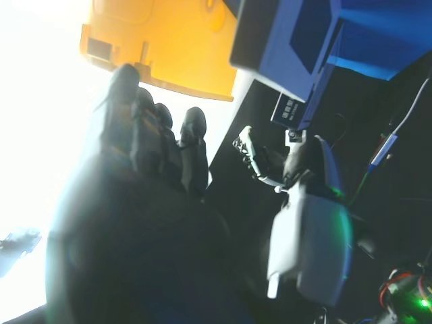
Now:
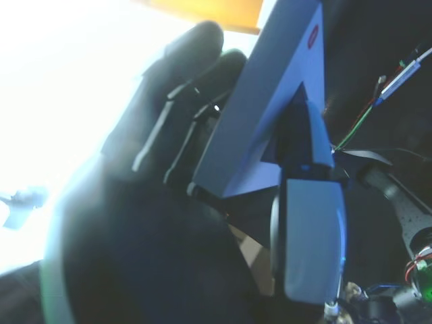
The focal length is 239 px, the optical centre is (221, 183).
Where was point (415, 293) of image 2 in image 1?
[392, 317]
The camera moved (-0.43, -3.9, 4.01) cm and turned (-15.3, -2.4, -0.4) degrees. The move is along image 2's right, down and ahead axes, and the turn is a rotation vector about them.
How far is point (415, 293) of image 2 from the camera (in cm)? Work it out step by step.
Same point in image 1: (392, 317)
Lens distortion: too large to triangulate
Depth by eye ≈ 26.5 cm
